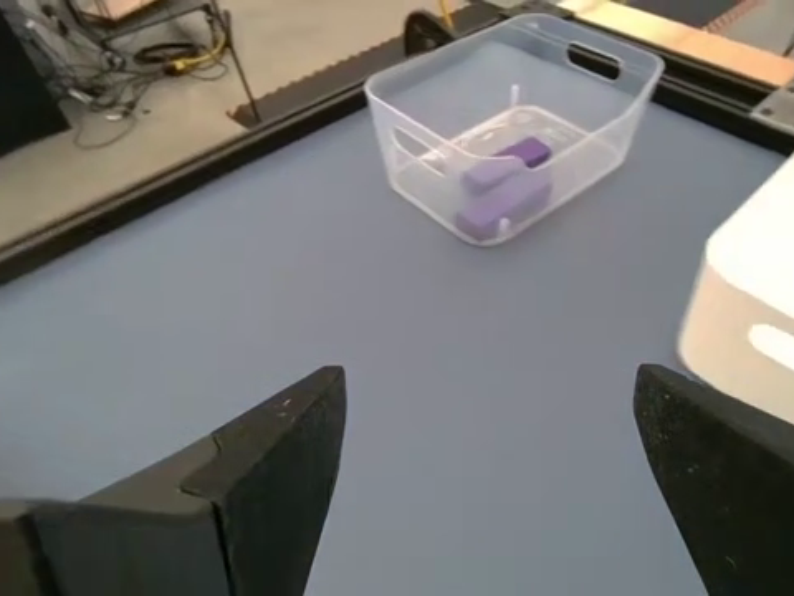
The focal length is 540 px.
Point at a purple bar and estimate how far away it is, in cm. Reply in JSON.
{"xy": [518, 197], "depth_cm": 35.9}
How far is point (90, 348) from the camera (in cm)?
33.1
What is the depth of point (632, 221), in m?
0.395
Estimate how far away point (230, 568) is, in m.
0.062
